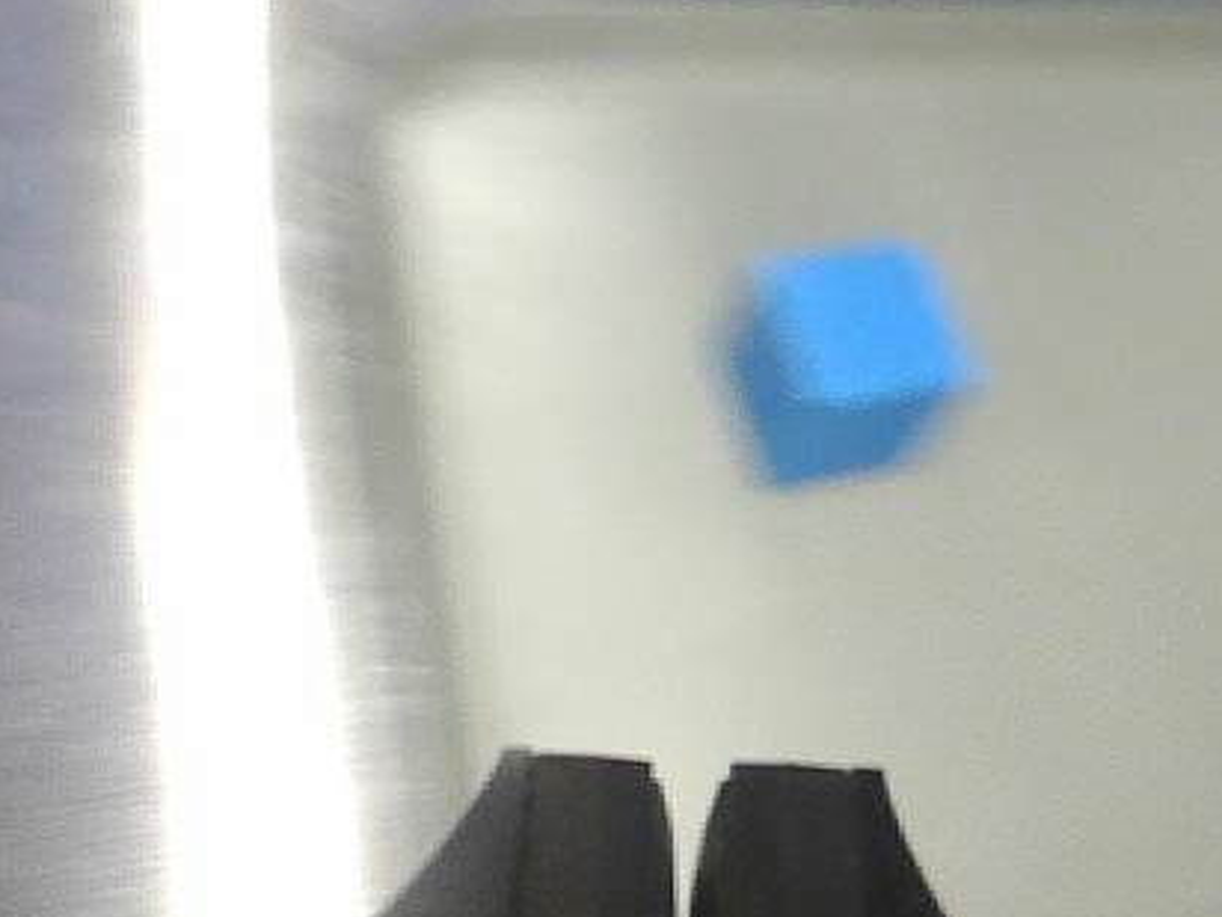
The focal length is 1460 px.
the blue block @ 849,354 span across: 4.3 centimeters
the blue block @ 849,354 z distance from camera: 27.6 centimeters
